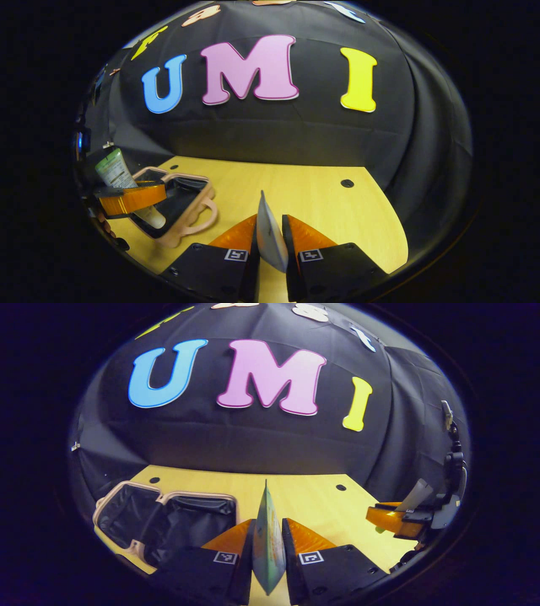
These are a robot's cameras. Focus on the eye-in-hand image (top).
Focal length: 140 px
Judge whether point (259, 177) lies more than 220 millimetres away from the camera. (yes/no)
yes
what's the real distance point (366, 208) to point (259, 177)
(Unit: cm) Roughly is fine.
42 centimetres
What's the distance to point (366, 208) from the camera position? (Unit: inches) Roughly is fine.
12 inches
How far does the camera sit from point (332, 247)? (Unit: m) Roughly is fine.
0.06 metres
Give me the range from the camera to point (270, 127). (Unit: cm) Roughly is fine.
51 centimetres
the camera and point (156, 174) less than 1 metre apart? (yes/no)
yes
